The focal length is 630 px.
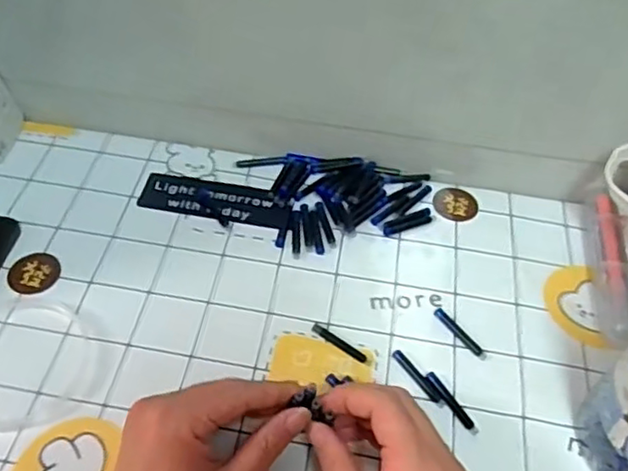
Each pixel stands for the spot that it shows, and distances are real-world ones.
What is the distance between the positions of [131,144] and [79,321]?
8.14 inches

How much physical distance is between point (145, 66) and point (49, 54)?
0.088 m

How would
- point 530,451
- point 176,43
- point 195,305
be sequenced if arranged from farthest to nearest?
point 176,43 → point 195,305 → point 530,451

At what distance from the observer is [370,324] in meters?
0.492

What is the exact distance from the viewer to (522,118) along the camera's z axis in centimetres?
56.5

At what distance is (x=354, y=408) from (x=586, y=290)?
0.264 m

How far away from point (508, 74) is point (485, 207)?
4.73 inches

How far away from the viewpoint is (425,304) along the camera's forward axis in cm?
50.9

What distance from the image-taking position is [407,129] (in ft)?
1.909

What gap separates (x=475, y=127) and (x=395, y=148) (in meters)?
0.074

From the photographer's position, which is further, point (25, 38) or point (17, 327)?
point (25, 38)

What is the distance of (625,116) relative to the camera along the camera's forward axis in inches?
21.20

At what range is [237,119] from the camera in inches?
23.47

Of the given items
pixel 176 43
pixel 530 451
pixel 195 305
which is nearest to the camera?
pixel 530 451

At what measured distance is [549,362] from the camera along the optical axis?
1.564 feet

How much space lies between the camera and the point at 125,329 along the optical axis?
0.474m

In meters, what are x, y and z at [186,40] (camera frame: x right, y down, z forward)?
(-0.112, -0.172, 0.553)

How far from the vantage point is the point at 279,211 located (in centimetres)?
56.4

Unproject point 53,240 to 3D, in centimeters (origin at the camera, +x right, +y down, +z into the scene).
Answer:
(-22.0, 0.4, 52.7)

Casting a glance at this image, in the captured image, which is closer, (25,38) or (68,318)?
(68,318)

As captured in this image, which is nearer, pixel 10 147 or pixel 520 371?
pixel 520 371

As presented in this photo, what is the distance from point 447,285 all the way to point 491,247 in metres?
0.060

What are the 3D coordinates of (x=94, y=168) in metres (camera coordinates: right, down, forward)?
(-0.207, -0.064, 0.589)
